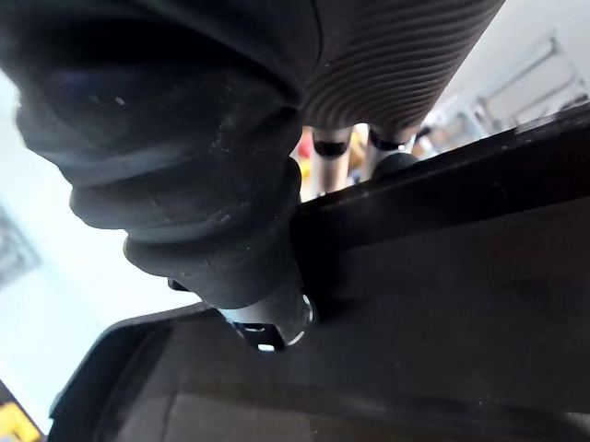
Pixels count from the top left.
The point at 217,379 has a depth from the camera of 145 mm.
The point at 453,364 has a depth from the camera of 100 mm.
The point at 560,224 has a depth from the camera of 101 mm.
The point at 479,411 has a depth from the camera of 90 mm.
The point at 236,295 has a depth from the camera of 84 mm.
